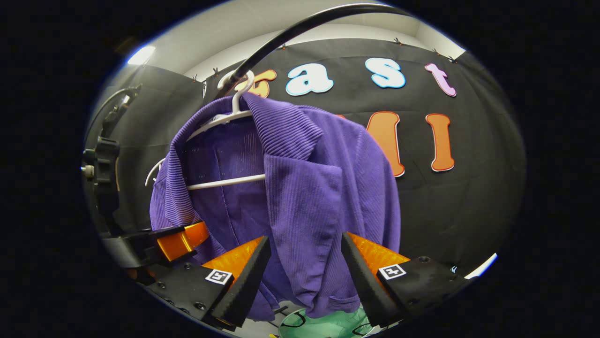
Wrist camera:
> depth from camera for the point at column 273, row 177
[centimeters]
16.8
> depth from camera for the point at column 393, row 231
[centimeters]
19.3
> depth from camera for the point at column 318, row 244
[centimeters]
17.6
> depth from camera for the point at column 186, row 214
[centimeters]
15.7
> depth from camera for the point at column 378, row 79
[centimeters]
53.3
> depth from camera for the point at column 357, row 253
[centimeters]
9.7
